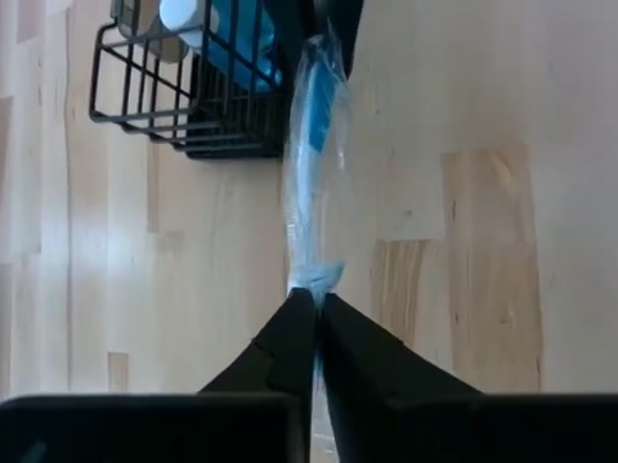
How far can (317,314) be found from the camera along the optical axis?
0.309 feet

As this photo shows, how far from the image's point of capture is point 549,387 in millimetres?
264

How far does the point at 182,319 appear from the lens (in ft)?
1.13

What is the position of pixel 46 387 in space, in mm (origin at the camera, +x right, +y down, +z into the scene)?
(-254, 152, 381)

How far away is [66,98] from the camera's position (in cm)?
40.7

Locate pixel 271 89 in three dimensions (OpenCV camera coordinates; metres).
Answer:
(-0.027, -0.098, 0.287)

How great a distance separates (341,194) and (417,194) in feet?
0.18

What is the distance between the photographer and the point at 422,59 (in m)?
0.30

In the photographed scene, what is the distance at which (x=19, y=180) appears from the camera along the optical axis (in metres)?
0.41

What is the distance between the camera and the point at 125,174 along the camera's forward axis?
0.37 meters

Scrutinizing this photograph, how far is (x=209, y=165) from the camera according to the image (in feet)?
1.14

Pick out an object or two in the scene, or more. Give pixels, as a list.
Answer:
- blue toothbrush [312,142]

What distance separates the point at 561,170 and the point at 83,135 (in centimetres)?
40.3

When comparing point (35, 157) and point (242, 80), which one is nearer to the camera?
point (242, 80)

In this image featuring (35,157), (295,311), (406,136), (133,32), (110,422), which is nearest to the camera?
(110,422)

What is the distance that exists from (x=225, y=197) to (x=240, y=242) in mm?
40

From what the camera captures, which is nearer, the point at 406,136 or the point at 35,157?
the point at 406,136

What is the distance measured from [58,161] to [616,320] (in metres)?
0.47
